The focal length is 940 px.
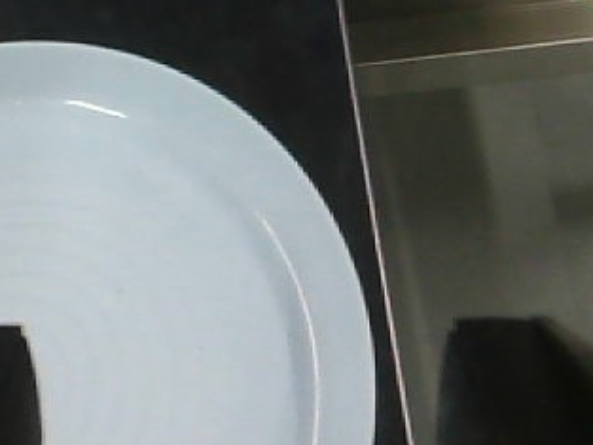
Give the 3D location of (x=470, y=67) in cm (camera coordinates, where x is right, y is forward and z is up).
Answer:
(13.4, 74.0, 12.0)

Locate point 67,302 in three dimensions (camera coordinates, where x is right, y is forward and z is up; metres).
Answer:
(-0.061, 0.255, -0.021)

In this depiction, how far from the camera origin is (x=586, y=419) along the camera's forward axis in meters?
0.096

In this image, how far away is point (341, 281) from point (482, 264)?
2.850ft

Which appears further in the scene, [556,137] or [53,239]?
[556,137]

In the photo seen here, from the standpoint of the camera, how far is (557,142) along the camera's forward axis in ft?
3.744

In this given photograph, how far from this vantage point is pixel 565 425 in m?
0.097

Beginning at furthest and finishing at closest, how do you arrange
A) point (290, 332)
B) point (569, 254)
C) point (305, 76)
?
point (569, 254) > point (305, 76) > point (290, 332)

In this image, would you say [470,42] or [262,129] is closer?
[262,129]

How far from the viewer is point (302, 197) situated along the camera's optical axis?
9.78 inches

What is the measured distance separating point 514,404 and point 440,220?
3.348 feet

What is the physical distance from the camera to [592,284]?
3.532 feet

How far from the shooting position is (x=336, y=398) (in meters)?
0.239

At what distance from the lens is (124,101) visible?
0.866 ft

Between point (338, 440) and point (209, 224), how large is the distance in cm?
6.4

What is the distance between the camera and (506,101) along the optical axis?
116.8 centimetres

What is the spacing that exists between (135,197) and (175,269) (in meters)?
0.024

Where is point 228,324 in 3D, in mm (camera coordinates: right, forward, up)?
(-18, 249, -26)

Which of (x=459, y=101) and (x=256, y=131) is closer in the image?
(x=256, y=131)

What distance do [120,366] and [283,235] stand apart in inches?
2.12

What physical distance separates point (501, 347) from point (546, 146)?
1071 millimetres

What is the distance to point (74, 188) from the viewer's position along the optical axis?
262 mm

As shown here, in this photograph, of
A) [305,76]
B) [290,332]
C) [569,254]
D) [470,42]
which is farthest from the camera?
[569,254]
